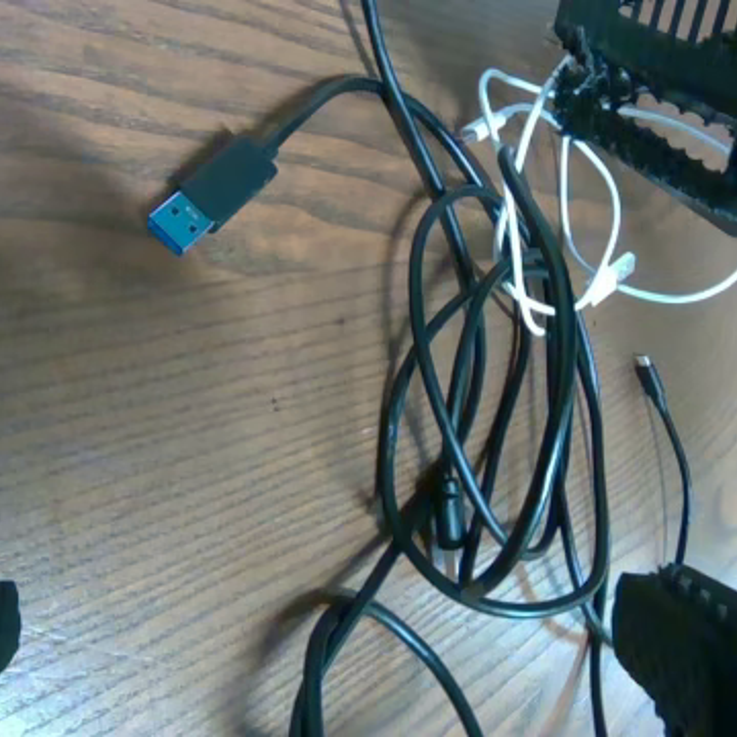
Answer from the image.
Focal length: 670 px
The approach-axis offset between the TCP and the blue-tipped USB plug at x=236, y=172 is 115mm.
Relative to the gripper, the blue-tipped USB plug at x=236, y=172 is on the left.
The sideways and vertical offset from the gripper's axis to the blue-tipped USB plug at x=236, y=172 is 21mm to the left and 41mm up.
